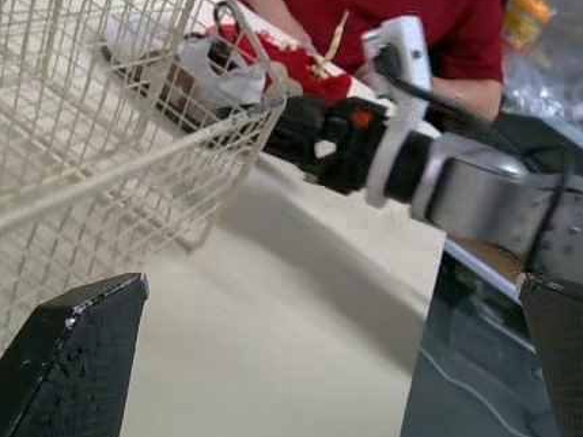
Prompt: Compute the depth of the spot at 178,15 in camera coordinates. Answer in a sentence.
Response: The spot at 178,15 appears at a camera distance of 12.6 in.

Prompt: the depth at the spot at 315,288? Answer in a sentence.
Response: The spot at 315,288 appears at a camera distance of 13.3 in.

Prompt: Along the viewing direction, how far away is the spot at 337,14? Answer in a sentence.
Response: Along the camera's viewing axis, the spot at 337,14 is 39.3 in out.

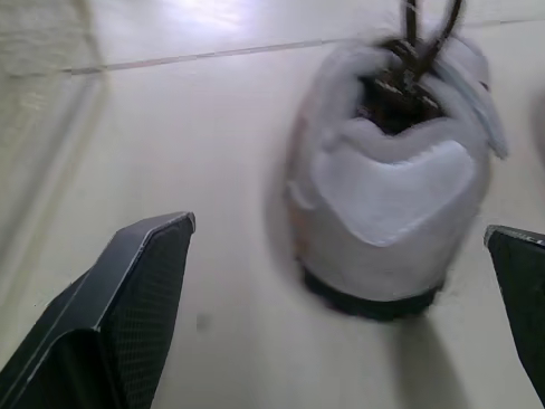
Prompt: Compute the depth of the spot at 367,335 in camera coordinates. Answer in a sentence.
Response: The spot at 367,335 appears at a camera distance of 4.5 in.

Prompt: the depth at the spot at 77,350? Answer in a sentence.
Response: The spot at 77,350 appears at a camera distance of 2.4 in.

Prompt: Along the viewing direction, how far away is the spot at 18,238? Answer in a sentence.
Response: Along the camera's viewing axis, the spot at 18,238 is 5.6 in out.

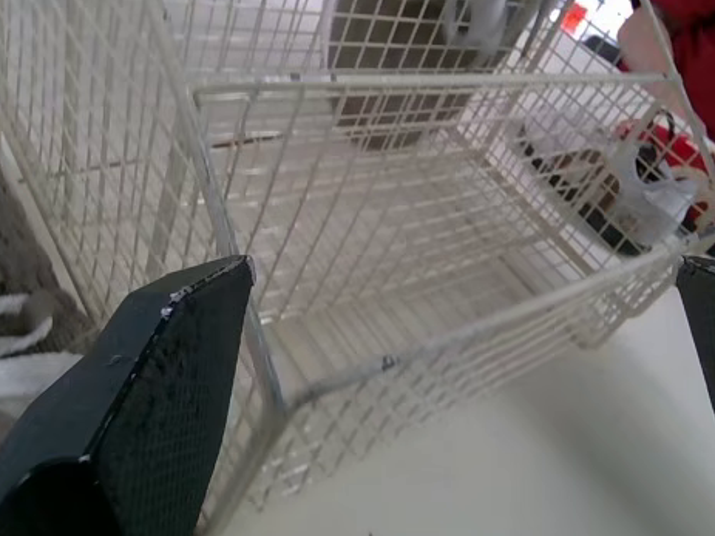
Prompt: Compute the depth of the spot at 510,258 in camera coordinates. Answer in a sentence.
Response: The spot at 510,258 appears at a camera distance of 14.4 in.

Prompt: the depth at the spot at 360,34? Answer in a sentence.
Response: The spot at 360,34 appears at a camera distance of 12.8 in.

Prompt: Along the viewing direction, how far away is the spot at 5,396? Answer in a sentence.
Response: Along the camera's viewing axis, the spot at 5,396 is 5.7 in out.

